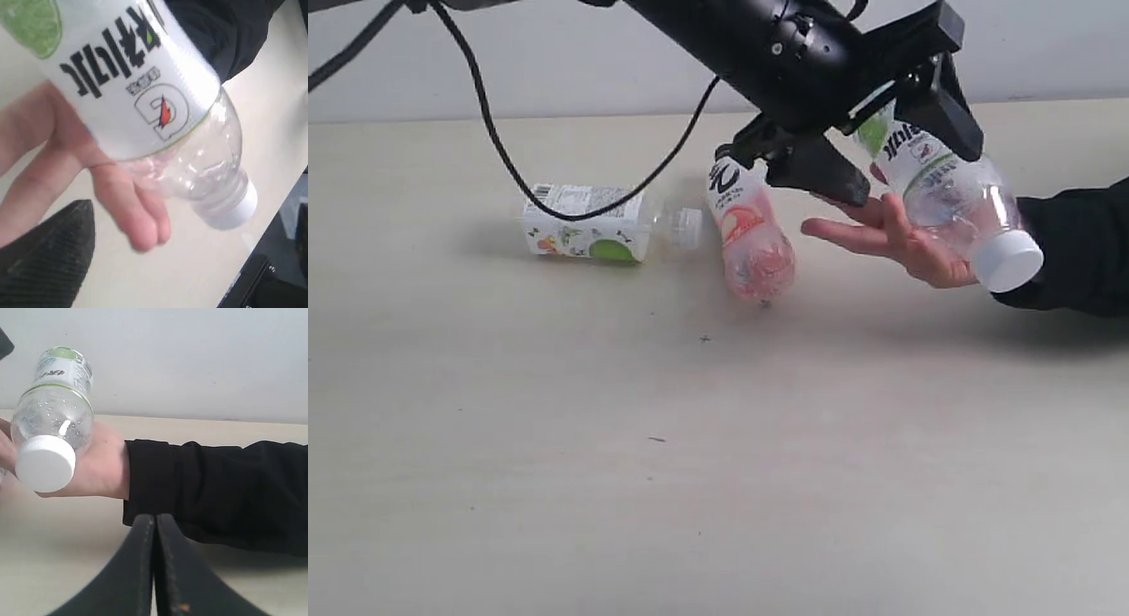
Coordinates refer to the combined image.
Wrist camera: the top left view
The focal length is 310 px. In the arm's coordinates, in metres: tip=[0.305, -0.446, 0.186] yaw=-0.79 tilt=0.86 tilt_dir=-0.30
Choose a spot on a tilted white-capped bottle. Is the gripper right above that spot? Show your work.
Tilted white-capped bottle: at (140, 84)
Going straight down, the gripper lands at: (124, 204)
Gap right in the image ≈ -0.022 m, ignoring height (the point only appears right of the landing spot because of the viewpoint)
Gap up in the image ≈ 0.052 m
Image right, in the arm's axes = (cos(yaw), sin(yaw)) = (cos(-0.79), sin(-0.79)) = (0.704, -0.710)
Image up, in the arm's axes = (-sin(yaw), cos(yaw)) = (0.710, 0.704)
Move = gap right * image right + gap up * image up = -0.022 * (0.704, -0.710) + 0.052 * (0.710, 0.704) = (0.021, 0.052) m
New position = tip + move = (0.305, -0.446) + (0.021, 0.052) = (0.326, -0.394) m
Length of the move = sqrt(0.021^2 + 0.052^2) = 0.056 m
Lined up (within 0.02 m)? 0.056 >= 0.02, so no
